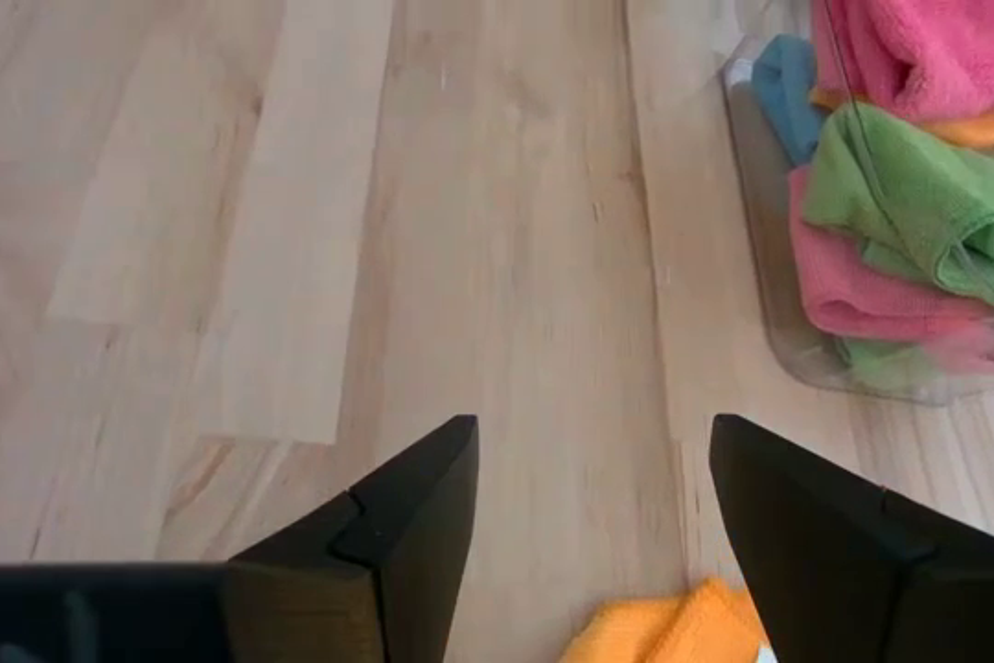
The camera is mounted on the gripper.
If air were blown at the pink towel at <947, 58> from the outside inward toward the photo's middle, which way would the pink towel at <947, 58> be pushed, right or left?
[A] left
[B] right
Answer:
A
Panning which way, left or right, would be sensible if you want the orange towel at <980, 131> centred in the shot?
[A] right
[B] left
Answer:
A
